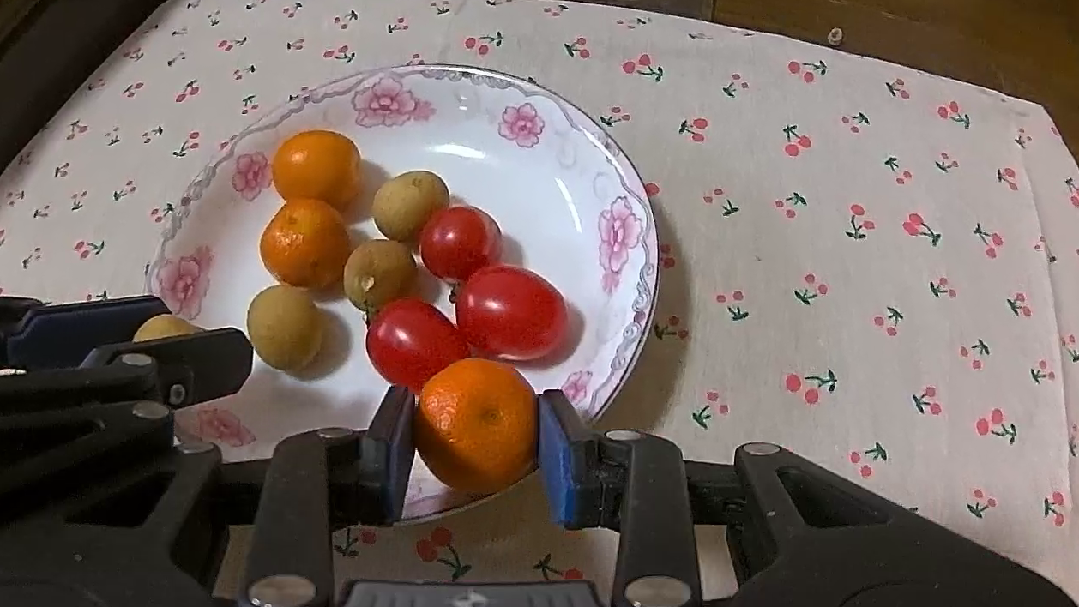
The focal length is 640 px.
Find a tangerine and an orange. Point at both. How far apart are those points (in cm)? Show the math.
Tangerine: pixel (313, 165), depth ≈ 23.9 cm
Orange: pixel (474, 411), depth ≈ 13.6 cm
Difference across the image ≈ 9.2 cm
Depth difference = 23.9 − 13.6 = 10.3 cm
Total distance = √(difference across the image² + depth difference²) = √(9.2² + 10.3²) = 13.8 cm
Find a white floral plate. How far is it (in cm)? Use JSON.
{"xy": [513, 153], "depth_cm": 25.5}
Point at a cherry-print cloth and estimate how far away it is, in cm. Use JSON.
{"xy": [884, 296], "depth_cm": 20.7}
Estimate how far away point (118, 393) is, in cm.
10.4
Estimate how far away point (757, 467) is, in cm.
8.3
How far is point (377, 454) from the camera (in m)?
0.105
